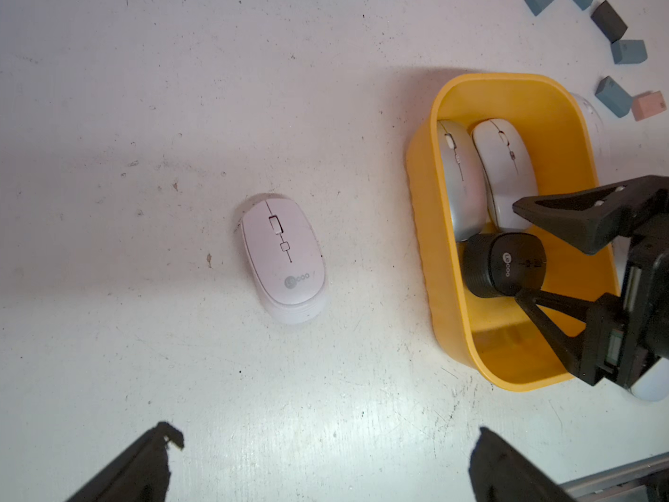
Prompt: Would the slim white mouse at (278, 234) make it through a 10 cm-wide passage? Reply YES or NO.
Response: YES

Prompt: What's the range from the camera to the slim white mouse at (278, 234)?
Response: The slim white mouse at (278, 234) sits about 25.3 cm away.

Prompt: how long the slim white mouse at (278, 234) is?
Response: Roughly 9.9 cm at its longest.

